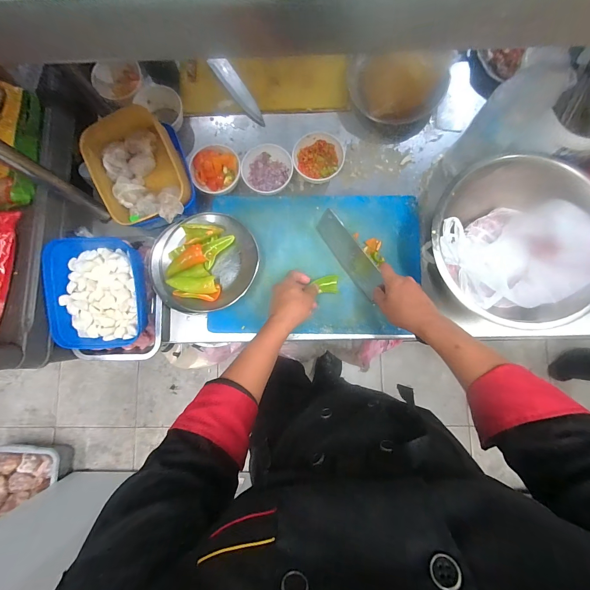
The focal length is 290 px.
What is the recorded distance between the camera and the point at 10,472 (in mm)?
1225

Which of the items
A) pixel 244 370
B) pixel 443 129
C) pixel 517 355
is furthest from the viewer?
pixel 517 355

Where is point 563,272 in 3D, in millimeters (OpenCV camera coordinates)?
(480, -40, 523)

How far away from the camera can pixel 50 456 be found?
4.045ft

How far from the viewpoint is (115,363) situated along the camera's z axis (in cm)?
147.7

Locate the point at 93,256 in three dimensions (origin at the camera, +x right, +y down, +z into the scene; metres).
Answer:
(-0.397, -0.077, 0.578)

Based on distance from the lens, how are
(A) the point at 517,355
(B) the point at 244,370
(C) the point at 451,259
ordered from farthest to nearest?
1. (A) the point at 517,355
2. (C) the point at 451,259
3. (B) the point at 244,370

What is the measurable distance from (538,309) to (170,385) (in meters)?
1.528

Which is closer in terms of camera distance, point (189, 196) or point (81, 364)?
point (189, 196)

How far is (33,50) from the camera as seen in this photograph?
1.827 feet

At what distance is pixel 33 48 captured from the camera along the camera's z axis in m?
0.557

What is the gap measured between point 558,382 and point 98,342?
1852 mm

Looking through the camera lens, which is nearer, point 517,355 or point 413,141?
point 413,141

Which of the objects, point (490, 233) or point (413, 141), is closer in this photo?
point (490, 233)

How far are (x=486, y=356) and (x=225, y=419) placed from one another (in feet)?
1.156

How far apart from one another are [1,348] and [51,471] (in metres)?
1.130

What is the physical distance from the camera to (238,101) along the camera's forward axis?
67.4 centimetres

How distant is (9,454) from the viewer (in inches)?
47.40

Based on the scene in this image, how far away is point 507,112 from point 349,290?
0.387 m

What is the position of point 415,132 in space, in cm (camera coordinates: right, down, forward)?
(27.5, -37.1, 66.8)

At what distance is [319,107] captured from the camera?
2.252 feet

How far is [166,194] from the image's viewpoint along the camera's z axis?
1.864ft

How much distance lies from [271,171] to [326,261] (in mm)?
236
